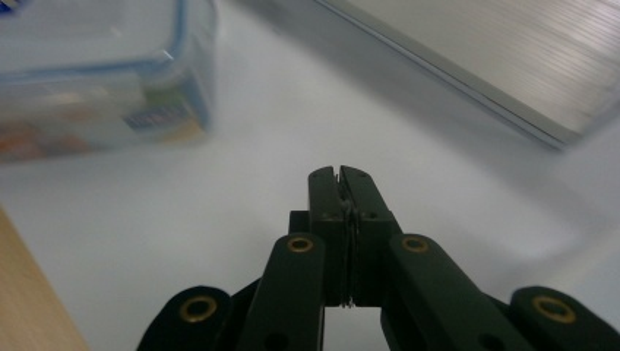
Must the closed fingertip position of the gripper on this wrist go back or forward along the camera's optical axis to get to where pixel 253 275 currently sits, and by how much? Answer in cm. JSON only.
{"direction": "forward", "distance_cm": 4.6}

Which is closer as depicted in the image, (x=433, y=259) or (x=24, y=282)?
(x=433, y=259)

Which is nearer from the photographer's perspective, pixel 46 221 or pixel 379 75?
pixel 46 221

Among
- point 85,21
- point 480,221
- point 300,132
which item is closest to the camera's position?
point 85,21

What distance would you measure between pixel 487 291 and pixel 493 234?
0.030 meters

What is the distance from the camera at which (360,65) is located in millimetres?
216

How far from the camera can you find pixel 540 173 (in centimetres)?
18.0

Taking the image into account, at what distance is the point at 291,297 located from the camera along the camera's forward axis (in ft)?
0.184

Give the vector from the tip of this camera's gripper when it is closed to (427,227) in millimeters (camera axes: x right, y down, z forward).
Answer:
(54, 21, 56)

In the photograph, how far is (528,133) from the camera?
18.9cm

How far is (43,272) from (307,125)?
0.529ft

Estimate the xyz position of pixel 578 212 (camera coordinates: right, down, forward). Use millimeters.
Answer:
(145, 20, 170)

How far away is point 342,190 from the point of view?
4.01 inches

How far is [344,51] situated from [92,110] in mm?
156

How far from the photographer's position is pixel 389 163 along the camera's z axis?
18.4 cm

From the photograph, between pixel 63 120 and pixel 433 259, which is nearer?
pixel 433 259

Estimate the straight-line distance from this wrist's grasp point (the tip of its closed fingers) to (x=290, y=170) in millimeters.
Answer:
74

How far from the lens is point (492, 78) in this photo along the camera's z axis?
19.0 cm

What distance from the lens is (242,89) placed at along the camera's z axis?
0.683 feet

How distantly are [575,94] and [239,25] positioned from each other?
22.3 cm

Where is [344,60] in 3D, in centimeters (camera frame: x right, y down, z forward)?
(2.4, -7.9, 21.8)

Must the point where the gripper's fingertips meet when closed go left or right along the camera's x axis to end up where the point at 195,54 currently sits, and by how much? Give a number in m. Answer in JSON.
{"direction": "left", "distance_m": 0.060}

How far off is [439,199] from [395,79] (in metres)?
0.086

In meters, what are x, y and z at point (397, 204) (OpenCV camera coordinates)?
(0.048, 0.016, 0.174)

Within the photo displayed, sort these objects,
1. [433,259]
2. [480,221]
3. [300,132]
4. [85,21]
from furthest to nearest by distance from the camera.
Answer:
[300,132] > [480,221] > [85,21] > [433,259]

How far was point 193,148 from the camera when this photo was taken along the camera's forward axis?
190mm

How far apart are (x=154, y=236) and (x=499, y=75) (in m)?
0.219
